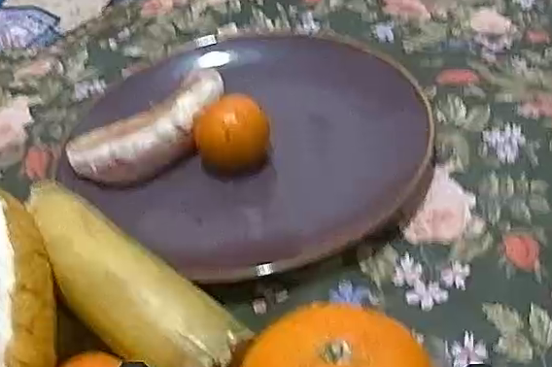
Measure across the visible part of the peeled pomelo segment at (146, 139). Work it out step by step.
Actual span ≈ 7.5 cm
Endpoints: (79, 175), (209, 107)
Apparent span = sqrt((209 - 79)^2 + (175 - 107)^2) = 147 px
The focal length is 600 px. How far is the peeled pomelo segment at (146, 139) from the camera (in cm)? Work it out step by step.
Distance = focal length * actual span / apparent span = 600 * 7.5 / 147 = 30.6 cm
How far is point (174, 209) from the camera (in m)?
0.286
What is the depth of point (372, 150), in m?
0.295
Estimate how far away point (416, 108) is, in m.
0.301
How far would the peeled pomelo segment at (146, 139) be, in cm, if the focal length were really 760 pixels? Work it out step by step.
Distance = focal length * actual span / apparent span = 760 * 7.5 / 147 = 38.8 cm
